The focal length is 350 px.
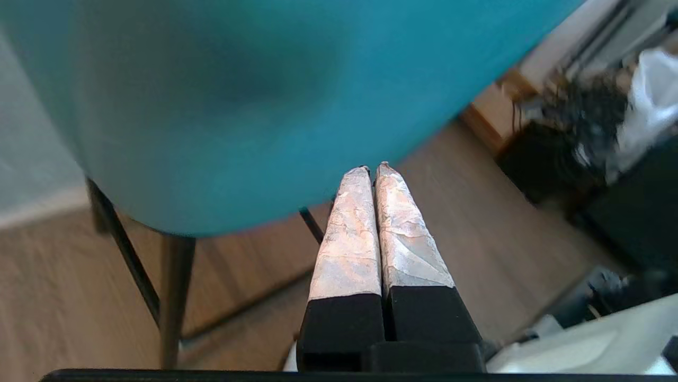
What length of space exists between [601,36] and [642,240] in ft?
2.91

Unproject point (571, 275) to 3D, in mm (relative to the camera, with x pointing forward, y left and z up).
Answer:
(1291, -873, -301)

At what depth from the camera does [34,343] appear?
0.67 metres

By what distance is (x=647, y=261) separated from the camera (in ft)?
4.40

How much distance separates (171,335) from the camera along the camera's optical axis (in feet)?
1.75

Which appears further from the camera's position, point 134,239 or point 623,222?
point 623,222

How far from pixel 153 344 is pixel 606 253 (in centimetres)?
168.1

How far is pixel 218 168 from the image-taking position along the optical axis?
210 millimetres

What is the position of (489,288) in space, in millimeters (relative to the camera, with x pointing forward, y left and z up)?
(1128, -492, -307)

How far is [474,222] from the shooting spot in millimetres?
1290

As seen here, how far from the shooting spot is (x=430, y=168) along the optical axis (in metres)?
1.39

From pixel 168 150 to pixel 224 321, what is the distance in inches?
22.89

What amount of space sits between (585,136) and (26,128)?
1.82 m

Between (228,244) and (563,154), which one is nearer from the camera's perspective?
(228,244)

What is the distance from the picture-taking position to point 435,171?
54.57 inches

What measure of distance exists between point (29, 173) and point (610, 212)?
6.329 ft

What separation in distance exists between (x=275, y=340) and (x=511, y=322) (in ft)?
2.43

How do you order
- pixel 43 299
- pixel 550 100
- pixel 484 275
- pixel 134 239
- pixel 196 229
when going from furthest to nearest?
pixel 550 100
pixel 484 275
pixel 134 239
pixel 43 299
pixel 196 229

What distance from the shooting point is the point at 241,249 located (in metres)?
0.93

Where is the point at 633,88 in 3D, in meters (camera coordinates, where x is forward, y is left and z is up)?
(1.341, -1.150, 0.415)

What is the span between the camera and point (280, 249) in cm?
96.8

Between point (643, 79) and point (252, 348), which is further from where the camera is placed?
point (643, 79)

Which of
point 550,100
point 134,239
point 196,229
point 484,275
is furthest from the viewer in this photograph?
point 550,100
